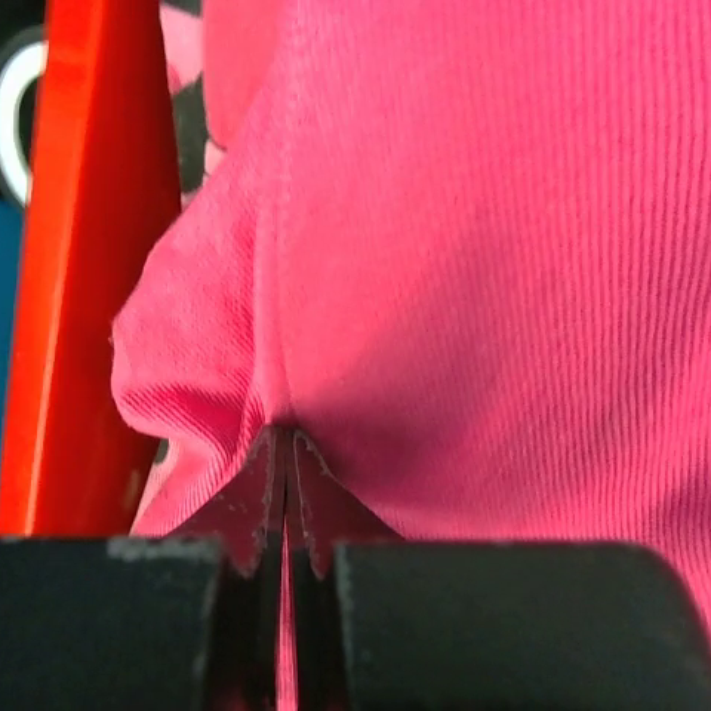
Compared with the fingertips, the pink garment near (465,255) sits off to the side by 3 cm to the right.
